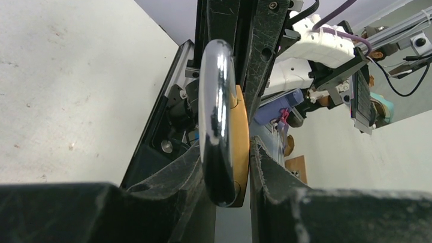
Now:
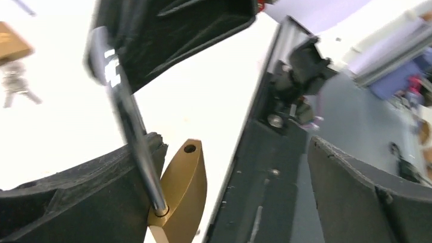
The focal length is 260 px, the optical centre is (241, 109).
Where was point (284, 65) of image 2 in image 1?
[181, 90]
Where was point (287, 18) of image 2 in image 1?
[189, 42]
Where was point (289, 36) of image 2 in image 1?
[185, 60]
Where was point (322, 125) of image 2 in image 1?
hidden
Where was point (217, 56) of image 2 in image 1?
[113, 76]
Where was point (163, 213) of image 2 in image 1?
moved
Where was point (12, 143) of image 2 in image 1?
out of view
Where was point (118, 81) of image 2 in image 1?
moved
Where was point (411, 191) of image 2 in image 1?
on the gripper
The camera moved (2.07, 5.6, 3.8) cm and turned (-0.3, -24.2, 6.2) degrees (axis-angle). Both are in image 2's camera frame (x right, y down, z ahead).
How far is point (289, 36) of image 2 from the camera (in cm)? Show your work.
Match in image 1: (185, 60)
Lens distortion: small
Corrected for the turn = (185, 60) rotated by (0.3, 24.2, -6.2) degrees = (291, 59)
Disparity in y = 59 - 36 = 23 px
Pixels from centre = 59 - 109 = -50 px
Depth = (focal length × move down - pixels from centre × move ahead) / disparity = (260 × 5.6 - (-50) × 3.8) / 23 = (1456 - (-190)) / 23 = 1646 / 23 = 71.6 cm
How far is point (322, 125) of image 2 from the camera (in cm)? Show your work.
Match in image 1: hidden, so can't triangulate
Estimated depth ≈ 61.6 cm
